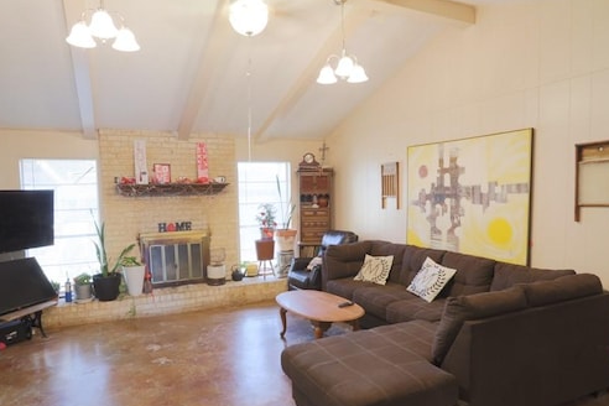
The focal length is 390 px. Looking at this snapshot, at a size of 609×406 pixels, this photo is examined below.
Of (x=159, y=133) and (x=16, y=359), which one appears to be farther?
(x=159, y=133)

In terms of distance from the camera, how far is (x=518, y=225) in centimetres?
359

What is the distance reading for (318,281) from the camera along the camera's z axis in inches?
190

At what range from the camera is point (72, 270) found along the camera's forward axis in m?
5.04

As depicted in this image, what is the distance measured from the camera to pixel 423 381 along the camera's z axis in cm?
206

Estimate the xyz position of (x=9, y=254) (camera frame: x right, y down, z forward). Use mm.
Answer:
(-3484, 606, 4420)

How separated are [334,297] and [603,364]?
213 centimetres

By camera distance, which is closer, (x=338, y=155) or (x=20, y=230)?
(x=20, y=230)

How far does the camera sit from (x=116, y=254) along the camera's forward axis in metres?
5.17

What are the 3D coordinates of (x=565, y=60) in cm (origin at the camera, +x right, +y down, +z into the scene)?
(205, -112, 324)

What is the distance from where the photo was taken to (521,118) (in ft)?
11.7

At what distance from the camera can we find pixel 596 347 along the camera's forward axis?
8.80 feet

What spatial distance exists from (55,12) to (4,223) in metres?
2.19

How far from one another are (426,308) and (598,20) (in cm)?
254

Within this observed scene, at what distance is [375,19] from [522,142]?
181 cm

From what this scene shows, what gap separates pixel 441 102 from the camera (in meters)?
4.36

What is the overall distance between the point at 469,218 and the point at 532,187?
2.22 feet

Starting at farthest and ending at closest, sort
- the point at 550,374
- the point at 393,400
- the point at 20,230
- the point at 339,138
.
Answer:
the point at 339,138 > the point at 20,230 > the point at 550,374 > the point at 393,400

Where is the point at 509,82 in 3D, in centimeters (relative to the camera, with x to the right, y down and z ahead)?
(184, -108, 367)

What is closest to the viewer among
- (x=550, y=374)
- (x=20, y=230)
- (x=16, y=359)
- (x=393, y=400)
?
(x=393, y=400)

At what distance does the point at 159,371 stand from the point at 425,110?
385cm

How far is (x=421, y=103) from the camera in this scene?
4.62m

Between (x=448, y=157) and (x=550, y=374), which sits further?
(x=448, y=157)
